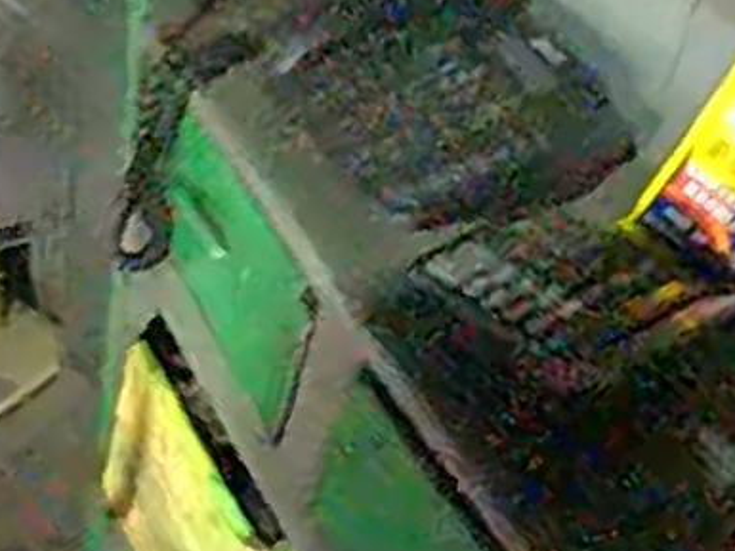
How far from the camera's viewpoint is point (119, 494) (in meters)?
1.02

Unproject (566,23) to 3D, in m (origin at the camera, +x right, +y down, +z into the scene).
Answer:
(0.128, -0.163, 0.843)

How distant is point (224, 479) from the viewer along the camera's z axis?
3.035 feet

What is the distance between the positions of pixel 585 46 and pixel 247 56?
0.22 m

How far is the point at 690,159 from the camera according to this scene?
746 millimetres

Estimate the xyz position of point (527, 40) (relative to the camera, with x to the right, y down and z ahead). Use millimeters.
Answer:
(99, -146, 806)

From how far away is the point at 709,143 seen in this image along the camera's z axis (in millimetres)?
740

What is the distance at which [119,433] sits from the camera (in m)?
1.00

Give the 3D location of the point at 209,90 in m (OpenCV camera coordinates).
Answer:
(-0.106, -0.123, 0.838)

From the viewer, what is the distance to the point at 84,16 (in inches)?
70.54

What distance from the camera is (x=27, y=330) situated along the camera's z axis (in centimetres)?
191.1

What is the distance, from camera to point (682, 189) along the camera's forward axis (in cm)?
74.8

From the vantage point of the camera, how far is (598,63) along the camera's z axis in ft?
2.72
